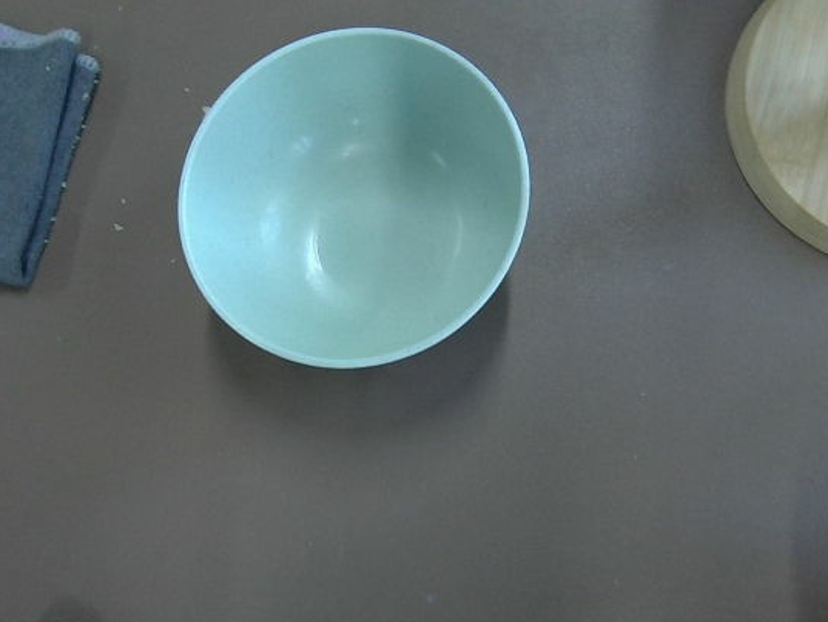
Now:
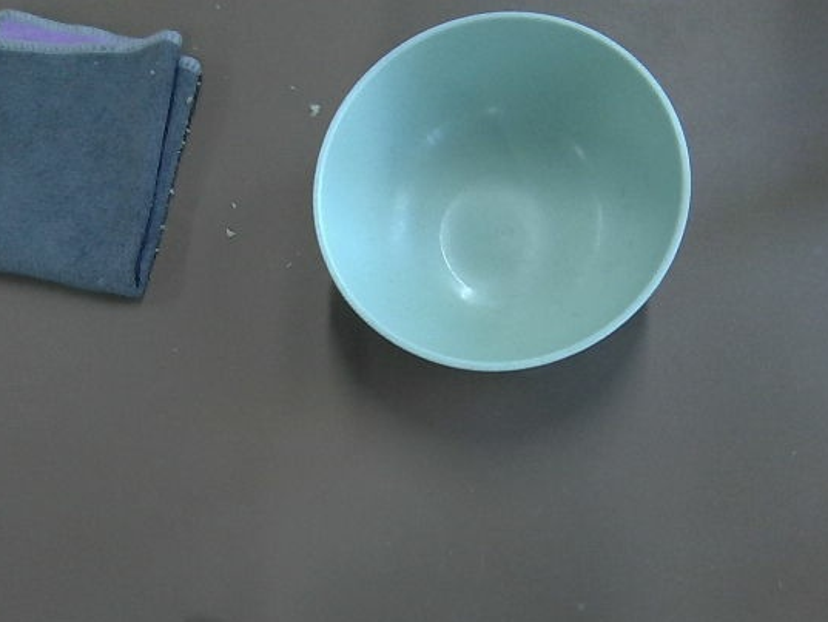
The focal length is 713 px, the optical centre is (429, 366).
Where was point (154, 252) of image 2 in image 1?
[43, 243]
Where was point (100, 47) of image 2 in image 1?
[2, 41]
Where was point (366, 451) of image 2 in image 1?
[236, 443]
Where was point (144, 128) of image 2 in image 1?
[37, 122]
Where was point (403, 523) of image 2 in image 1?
[267, 514]
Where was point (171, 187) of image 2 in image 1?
[64, 181]
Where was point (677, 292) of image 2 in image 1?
[537, 301]
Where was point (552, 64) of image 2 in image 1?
[416, 78]
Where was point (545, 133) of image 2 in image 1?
[416, 144]
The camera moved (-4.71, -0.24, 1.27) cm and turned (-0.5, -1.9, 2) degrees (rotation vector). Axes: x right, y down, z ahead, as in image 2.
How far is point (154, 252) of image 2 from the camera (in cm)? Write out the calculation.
Match in image 1: (43, 243)
Lens distortion: small
Without the rotation = (43, 243) rotated by (0.5, 1.9, -2) degrees = (68, 252)
Shift in x = 68 - 154 = -86 px
Pixels from centre = 68 - 429 = -361 px
Depth = (focal length * move right - pixels from centre * move ahead) / shift = (713 * (-4.71) - (-361) * 1.27) / (-86) = (-3358.23 - (-458.47)) / (-86) = -2899.76 / (-86) = 33.7 cm
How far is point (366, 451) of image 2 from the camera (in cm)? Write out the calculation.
Match in image 1: (236, 443)
Lens distortion: small
Without the rotation = (236, 443) rotated by (0.5, 1.9, -2) degrees = (264, 442)
Shift in x = 264 - 366 = -102 px
Pixels from centre = 264 - 429 = -165 px
Depth = (focal length * move right - pixels from centre * move ahead) / shift = (713 * (-4.71) - (-165) * 1.27) / (-102) = (-3358.23 - (-209.55)) / (-102) = -3148.68 / (-102) = 30.9 cm
